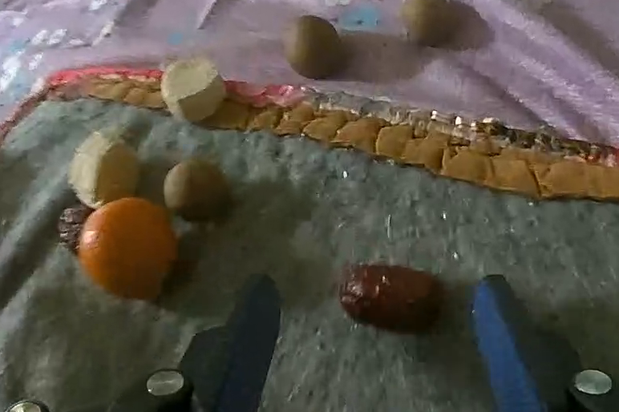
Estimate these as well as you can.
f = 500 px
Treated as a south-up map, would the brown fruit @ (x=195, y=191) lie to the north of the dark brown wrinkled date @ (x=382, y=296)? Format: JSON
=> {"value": "no"}
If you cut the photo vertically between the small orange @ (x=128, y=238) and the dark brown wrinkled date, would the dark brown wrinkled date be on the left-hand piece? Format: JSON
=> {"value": "no"}
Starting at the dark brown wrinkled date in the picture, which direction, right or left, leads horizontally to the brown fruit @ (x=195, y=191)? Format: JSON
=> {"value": "left"}
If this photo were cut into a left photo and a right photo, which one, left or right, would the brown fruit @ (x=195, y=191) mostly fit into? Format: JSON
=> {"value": "left"}
